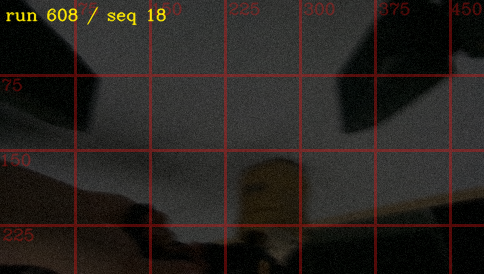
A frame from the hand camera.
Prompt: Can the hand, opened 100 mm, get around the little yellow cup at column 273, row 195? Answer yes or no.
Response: yes

